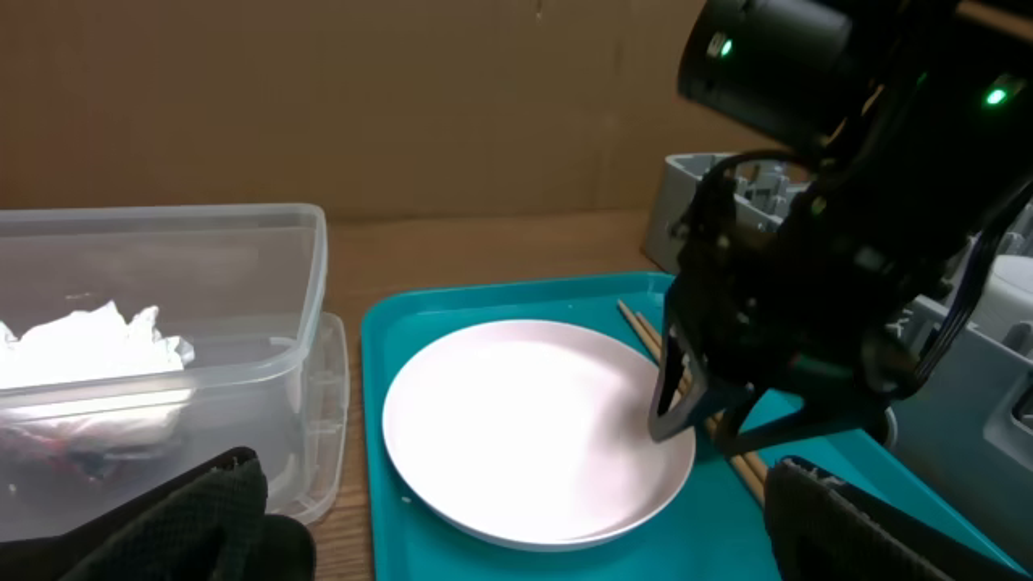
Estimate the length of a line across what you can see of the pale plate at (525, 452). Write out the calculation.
True size ≈ 18.1 cm
Edge pixels: (384, 436), (694, 436)
Size in pixels = 694 − 384 = 310 px
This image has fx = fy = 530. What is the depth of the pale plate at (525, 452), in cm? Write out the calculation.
Depth = focal length × true size / size in pixels = 530 × 18.1 / 310 = 30.9 cm
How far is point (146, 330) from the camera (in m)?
0.315
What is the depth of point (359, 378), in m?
0.365
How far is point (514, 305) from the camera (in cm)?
45.7
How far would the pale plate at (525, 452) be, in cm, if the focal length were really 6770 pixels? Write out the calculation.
Depth = focal length × true size / size in pixels = 6770 × 18.1 / 310 = 395.3 cm
